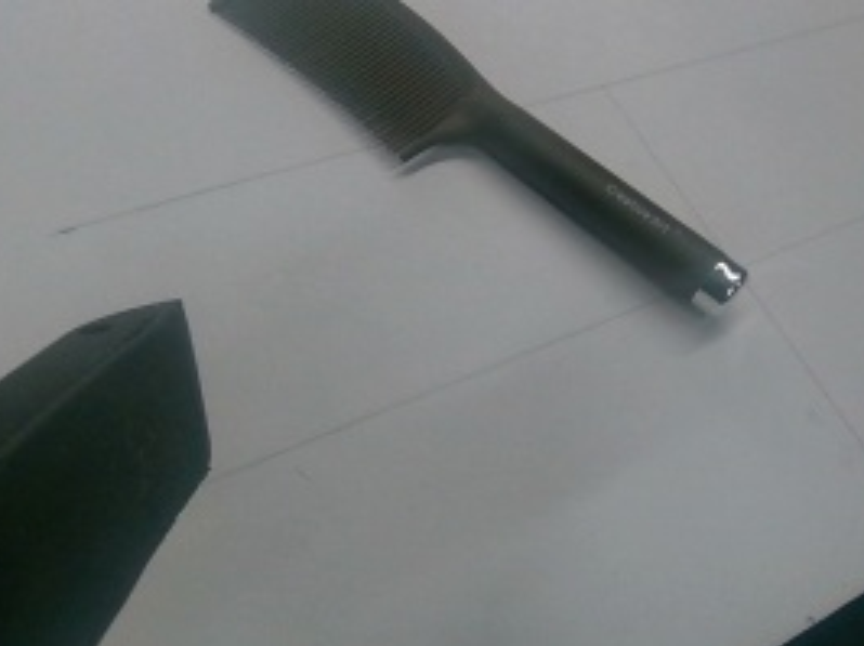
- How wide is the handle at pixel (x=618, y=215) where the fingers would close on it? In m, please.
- 0.019 m
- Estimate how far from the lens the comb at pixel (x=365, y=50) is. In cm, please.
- 25.5 cm
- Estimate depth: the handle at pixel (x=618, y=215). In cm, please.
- 22.9 cm
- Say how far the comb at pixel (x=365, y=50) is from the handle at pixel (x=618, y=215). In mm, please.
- 113 mm
